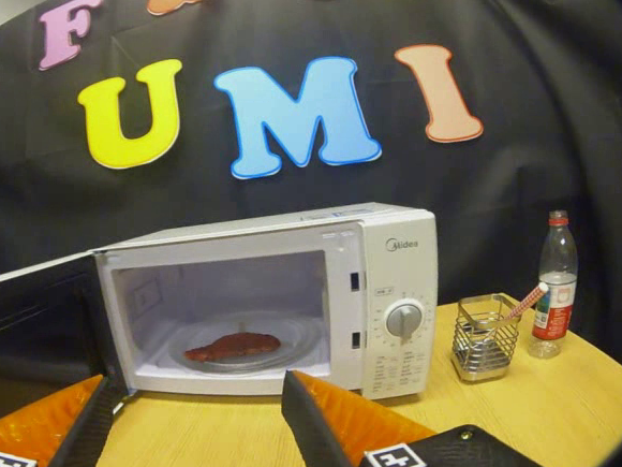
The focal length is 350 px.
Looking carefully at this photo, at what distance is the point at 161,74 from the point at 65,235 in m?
0.539

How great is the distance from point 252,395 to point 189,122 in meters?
0.660

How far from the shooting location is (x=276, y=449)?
28.5 centimetres

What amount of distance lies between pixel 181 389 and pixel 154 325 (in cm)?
12.9

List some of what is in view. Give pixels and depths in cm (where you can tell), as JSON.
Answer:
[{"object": "clear bottle", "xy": [557, 285]}, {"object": "glass turntable", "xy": [248, 345]}, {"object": "wire holder", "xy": [485, 336]}, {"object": "control panel", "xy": [403, 315], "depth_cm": 32.0}]

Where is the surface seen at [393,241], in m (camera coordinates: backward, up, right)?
(-0.313, -0.007, 0.075)

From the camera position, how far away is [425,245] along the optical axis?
1.032ft

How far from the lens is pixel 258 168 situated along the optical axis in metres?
0.731

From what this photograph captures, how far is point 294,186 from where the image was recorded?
73.4 centimetres

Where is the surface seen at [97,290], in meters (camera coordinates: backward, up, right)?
(-0.325, -0.073, -0.228)

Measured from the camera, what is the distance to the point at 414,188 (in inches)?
28.65

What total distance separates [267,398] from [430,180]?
58.0 cm

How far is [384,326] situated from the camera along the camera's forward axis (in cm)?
32.5

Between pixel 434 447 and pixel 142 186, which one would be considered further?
pixel 142 186

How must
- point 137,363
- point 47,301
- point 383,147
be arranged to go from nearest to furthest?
1. point 47,301
2. point 137,363
3. point 383,147

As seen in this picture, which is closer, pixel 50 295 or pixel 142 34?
pixel 50 295

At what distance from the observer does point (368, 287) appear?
0.320m

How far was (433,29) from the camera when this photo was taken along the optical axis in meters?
0.725
